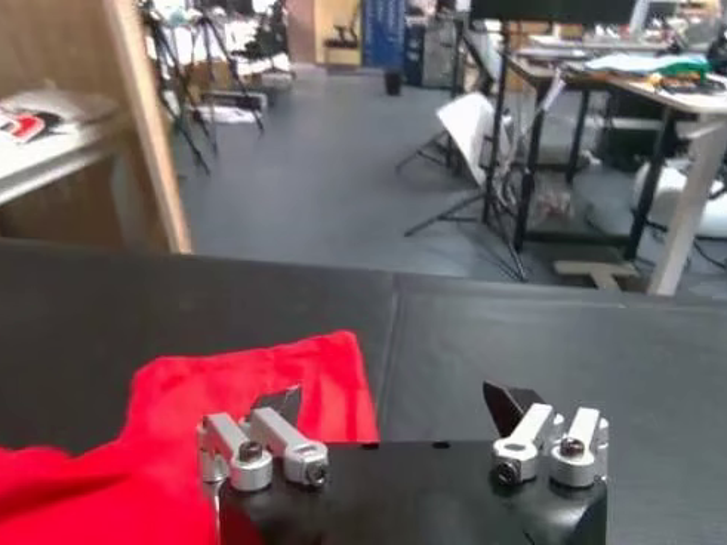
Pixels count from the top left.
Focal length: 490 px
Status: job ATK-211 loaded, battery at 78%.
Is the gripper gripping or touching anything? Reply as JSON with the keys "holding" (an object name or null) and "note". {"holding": null, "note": "The jaws are open with nothing between them; whether the left one touches the fabric is unclear."}
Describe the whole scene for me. An open two-fingered gripper hovers at a black work surface with a bright red piece of fabric lying on the left. Beyond the table is a busy workspace with a grey floor, tripods and stands, and desks covered in assorted items. The background is somewhat blurry.
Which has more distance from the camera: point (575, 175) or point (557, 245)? point (575, 175)
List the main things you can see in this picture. A gripper, a red cloth, a black tabletop, tripods, a monitor, cluttered desks and a grey floor are in view.
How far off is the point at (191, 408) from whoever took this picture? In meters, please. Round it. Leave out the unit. 0.3
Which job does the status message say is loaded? ATK-211
